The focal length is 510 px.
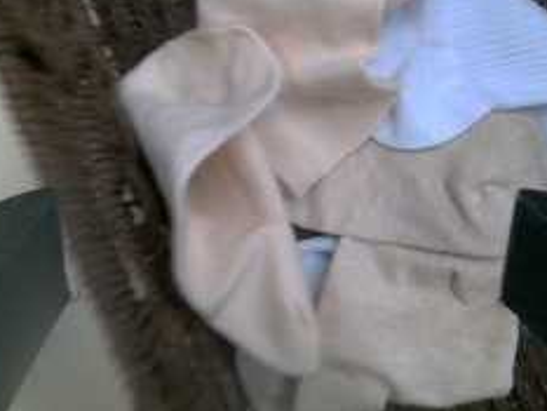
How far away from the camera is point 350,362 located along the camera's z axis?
0.21m

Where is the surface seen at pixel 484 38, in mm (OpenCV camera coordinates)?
(89, -71, 218)

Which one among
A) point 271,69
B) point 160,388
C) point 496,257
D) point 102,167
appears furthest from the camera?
point 496,257

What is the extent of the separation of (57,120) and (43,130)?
1.1cm

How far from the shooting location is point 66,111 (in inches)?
5.47

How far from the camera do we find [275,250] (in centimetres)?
19.0

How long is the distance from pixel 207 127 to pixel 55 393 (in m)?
0.15

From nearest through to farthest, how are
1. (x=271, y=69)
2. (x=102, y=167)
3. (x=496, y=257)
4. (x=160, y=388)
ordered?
1. (x=160, y=388)
2. (x=102, y=167)
3. (x=271, y=69)
4. (x=496, y=257)

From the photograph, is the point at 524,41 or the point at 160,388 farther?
the point at 524,41

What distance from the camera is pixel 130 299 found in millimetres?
140

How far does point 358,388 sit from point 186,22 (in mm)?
172

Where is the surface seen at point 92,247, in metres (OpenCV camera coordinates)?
(-0.046, 0.011, 0.128)

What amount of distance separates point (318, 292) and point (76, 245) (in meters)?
0.12

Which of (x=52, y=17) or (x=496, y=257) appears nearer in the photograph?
(x=52, y=17)

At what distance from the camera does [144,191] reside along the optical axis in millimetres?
182

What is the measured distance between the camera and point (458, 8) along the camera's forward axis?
0.22 metres

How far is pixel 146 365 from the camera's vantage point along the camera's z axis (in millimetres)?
138

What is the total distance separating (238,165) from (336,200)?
0.05 metres

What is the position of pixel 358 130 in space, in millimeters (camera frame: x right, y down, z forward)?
(36, -32, 219)

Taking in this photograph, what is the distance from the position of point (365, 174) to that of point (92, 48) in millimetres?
121

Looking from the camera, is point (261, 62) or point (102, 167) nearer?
point (102, 167)

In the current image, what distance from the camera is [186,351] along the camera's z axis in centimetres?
17.1

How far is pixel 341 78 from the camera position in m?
0.19
